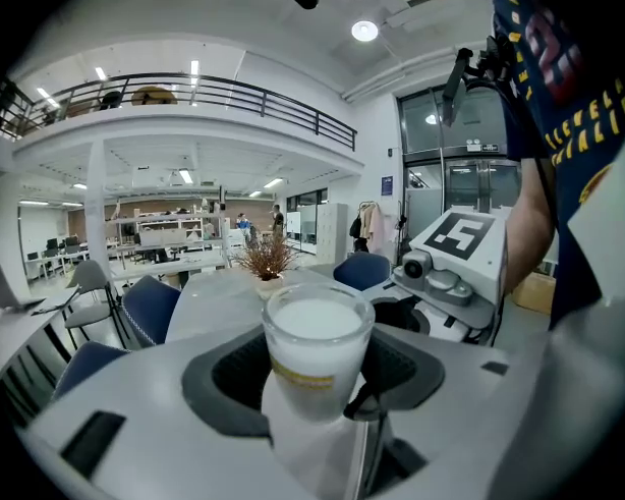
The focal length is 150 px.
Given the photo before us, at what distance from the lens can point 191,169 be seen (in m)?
2.988

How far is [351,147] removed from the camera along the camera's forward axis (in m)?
3.695

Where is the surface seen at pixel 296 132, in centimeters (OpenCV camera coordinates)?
(-30.8, -221.6, 249.3)

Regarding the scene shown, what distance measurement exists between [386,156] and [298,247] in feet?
14.706

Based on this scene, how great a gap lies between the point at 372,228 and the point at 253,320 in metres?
3.191

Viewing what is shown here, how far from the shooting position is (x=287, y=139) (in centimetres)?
247.9

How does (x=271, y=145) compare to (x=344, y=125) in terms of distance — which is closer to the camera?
(x=271, y=145)

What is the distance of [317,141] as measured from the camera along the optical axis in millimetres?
2777

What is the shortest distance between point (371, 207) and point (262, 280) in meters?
3.234

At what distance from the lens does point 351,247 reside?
438.6 cm

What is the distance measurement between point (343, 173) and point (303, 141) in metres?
1.850

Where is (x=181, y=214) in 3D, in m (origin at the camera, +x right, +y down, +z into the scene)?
(-1.912, -0.520, 1.836)

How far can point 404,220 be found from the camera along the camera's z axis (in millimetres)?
2783

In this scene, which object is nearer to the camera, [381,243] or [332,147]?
[332,147]

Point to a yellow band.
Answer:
(303, 379)

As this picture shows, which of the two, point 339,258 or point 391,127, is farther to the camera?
point 339,258

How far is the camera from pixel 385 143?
3099 millimetres

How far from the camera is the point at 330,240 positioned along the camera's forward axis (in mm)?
4451
